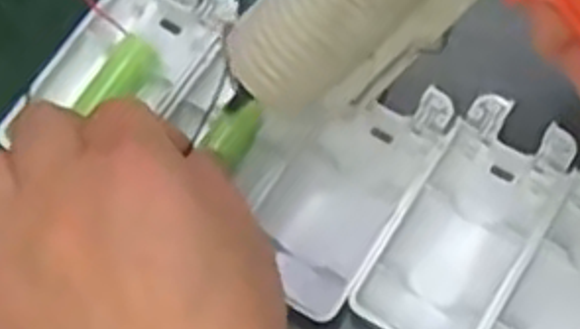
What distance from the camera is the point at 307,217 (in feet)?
1.355

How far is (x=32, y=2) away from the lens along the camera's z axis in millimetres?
449

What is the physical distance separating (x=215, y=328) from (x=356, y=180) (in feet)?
0.386

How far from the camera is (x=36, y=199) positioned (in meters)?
0.340

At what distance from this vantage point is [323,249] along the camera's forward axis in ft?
1.323

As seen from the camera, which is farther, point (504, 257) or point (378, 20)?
point (504, 257)

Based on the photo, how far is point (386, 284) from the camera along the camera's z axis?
1.314 feet

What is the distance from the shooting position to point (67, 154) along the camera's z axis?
13.67 inches

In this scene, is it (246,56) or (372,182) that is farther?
(372,182)

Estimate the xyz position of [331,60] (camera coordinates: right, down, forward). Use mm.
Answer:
(13, -33, 361)

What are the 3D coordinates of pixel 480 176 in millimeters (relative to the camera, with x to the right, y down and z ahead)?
(70, 4, 414)

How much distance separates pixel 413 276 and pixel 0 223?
142 mm

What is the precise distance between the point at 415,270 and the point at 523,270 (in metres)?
0.038

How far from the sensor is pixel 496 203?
0.411 metres

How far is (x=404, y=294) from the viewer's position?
0.400 meters

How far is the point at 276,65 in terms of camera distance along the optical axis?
36.7 cm

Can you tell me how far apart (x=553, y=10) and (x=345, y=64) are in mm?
67

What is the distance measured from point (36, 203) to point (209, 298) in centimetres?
6.1

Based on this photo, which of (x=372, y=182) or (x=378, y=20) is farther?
(x=372, y=182)

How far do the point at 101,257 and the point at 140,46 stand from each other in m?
0.122

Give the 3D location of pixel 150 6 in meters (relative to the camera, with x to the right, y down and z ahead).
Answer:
(-0.053, -0.060, 0.444)
